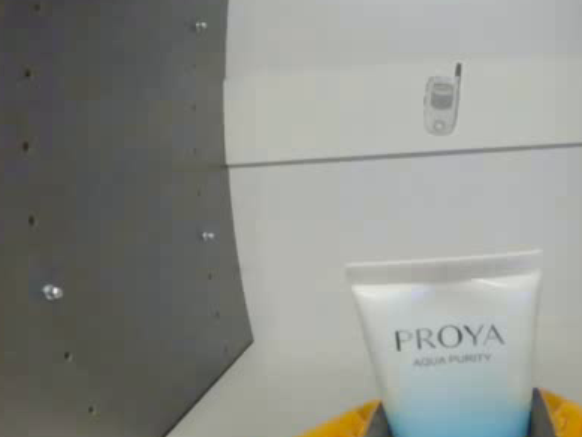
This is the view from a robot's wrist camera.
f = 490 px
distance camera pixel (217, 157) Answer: 37.7 centimeters
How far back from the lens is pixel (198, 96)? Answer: 34.3 centimeters
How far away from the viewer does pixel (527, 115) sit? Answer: 32.2 centimeters
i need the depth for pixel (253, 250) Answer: 39.9 centimeters
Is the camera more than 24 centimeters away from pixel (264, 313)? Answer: Yep
